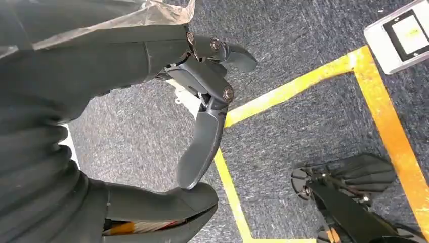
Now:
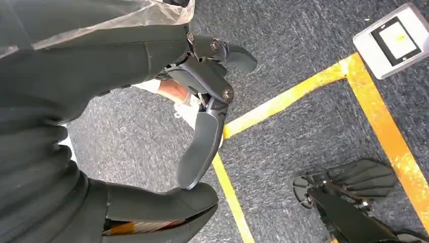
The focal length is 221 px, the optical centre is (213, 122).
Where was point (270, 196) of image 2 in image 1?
[268, 186]
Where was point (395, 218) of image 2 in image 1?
[390, 213]
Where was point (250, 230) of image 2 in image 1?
[246, 218]
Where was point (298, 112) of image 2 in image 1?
[301, 104]
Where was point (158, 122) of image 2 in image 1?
[157, 107]
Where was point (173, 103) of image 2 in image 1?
[173, 88]
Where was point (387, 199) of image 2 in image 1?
[384, 194]
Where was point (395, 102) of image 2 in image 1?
[401, 98]
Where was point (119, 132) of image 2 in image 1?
[116, 115]
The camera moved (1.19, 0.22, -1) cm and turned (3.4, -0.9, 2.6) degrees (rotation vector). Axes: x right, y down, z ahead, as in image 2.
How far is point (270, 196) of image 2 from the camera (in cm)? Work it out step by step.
In image 1: (268, 186)
Lens distortion: small
Corrected for the turn = (268, 186) rotated by (-3.4, 0.9, -2.6) degrees = (276, 198)
Parallax in x = 276 − 270 = 6 px, too small to triangulate
Depth ≈ 63.8 cm
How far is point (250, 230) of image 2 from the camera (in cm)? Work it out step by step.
In image 1: (246, 218)
Lens distortion: small
Corrected for the turn = (246, 218) rotated by (-3.4, 0.9, -2.6) degrees = (255, 233)
Parallax in x = 255 − 250 = 5 px, too small to triangulate
Depth ≈ 68.4 cm
